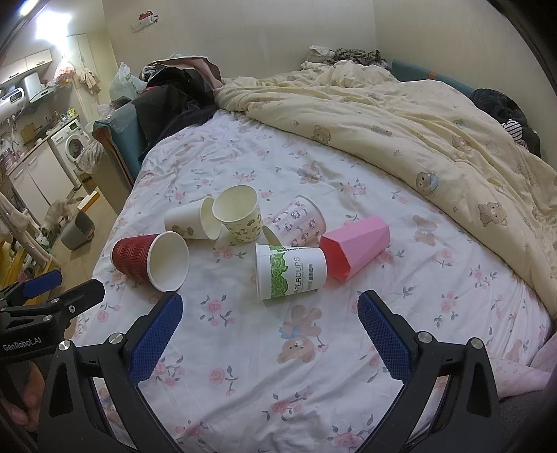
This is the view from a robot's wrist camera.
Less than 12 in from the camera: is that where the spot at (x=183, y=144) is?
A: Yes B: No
B
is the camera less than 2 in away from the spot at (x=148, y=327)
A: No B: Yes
A
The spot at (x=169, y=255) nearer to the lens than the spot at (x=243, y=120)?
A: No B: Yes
B
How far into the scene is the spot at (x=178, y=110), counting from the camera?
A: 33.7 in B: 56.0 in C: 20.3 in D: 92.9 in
A
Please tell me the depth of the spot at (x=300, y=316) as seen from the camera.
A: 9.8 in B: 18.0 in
A
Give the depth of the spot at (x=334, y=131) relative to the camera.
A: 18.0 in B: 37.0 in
A
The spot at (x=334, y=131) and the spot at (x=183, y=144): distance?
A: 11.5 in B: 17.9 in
B
